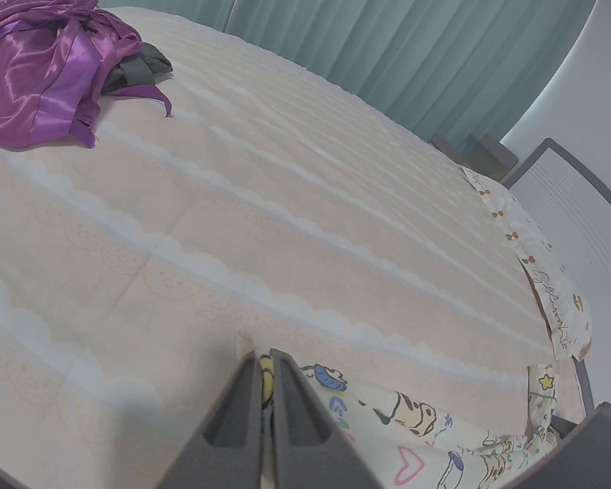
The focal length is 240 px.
Operator: What's the as-the-crow-flies distance from the surface at (265, 102) to the surface at (366, 256), in millimeters?
Robot: Around 289 millimetres.
Operator: What's the as-the-crow-flies distance from the surface at (280, 226) to the surface at (466, 107), in millimeters?
Robot: Around 1554 millimetres.
Operator: What's the as-the-crow-flies distance from the surface at (325, 68) to the surface at (420, 150), in millimeters?
Robot: Around 689 millimetres.
Operator: The surface at (280, 226) and the surface at (366, 256): which is further from the camera?
Robot: The surface at (366, 256).
Operator: What distance is the surface at (466, 107) from the camera at, in millimeters?
Robot: Around 1136 millimetres.
Operator: Depth of the surface at (420, 150) from the viewer, in millimeters?
Robot: Around 739 millimetres.
Operator: Is the gap between the camera and the surface at (325, 68) smaller than 2000 millimetres?
Robot: Yes.
